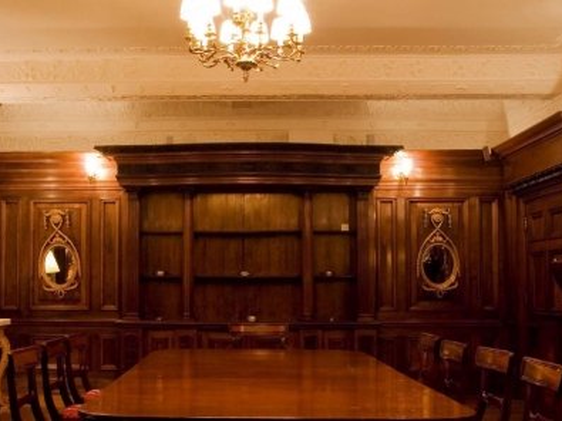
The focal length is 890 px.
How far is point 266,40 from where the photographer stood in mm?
5051

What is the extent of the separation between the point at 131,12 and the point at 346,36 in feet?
6.08

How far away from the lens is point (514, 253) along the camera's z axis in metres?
9.58

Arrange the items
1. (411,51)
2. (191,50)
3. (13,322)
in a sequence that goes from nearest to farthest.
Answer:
(191,50) < (411,51) < (13,322)

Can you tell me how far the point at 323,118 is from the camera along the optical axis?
10.2m

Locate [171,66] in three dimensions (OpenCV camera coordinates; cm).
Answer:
(-100, -131, 807)

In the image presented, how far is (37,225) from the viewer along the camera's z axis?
9743 millimetres

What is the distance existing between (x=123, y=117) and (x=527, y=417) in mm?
7372

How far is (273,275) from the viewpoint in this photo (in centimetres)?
964

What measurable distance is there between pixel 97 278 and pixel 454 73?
4360 mm

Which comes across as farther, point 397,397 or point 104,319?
point 104,319

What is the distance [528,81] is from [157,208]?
4.04 metres

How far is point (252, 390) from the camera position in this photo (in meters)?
3.78

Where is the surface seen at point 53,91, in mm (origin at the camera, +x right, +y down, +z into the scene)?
(-2093, -1094, 8098)

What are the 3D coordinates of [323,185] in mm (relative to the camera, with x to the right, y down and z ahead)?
(445, -261, 9397)

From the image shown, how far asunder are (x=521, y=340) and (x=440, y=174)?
195 cm

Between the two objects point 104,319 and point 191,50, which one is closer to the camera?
point 191,50

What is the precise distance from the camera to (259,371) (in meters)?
4.53

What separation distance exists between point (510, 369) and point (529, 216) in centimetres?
537

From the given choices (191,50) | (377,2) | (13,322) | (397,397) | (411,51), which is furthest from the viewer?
(13,322)

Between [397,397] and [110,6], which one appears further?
[110,6]

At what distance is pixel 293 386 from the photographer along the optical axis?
394cm

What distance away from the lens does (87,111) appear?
10.1 meters
